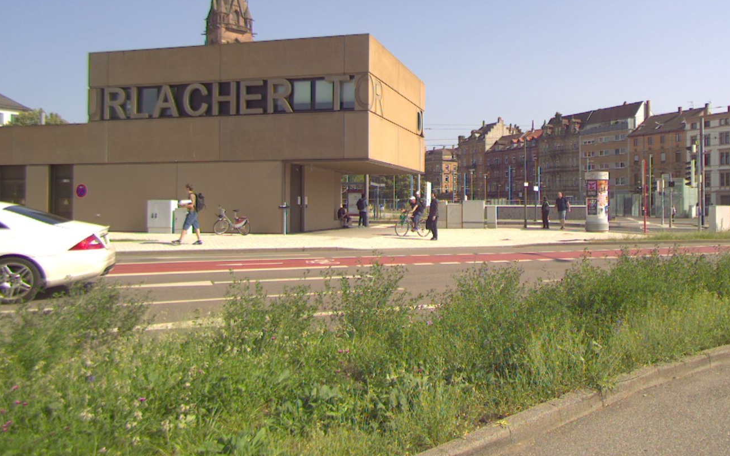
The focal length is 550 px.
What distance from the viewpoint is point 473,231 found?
24526mm

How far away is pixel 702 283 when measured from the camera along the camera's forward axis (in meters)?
6.71

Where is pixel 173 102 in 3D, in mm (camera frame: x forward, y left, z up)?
(24161, 7964, 5101)

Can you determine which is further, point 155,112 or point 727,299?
point 155,112

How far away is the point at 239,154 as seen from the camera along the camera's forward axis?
75.7 feet

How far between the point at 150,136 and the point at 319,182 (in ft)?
23.8

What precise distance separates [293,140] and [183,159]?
497cm

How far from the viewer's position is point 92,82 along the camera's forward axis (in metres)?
25.3

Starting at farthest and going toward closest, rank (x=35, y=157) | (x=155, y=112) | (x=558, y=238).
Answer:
1. (x=35, y=157)
2. (x=155, y=112)
3. (x=558, y=238)

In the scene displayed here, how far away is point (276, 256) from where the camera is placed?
13.6m

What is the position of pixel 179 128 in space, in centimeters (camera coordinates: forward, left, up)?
(2390, 759, 401)

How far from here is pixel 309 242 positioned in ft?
57.6

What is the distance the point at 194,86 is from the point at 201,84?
0.49 metres

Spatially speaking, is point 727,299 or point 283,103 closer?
point 727,299

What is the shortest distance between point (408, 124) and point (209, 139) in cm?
935

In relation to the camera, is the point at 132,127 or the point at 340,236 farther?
the point at 132,127

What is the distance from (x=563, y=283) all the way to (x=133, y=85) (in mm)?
23427

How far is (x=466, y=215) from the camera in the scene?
94.2 ft

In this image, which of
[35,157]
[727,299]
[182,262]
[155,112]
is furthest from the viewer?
[35,157]

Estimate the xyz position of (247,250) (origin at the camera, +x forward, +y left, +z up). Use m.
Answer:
(15.60, 3.11, -0.57)

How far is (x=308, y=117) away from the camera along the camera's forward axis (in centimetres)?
2194

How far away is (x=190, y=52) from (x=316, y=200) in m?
7.94

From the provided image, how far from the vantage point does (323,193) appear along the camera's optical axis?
26.5 metres
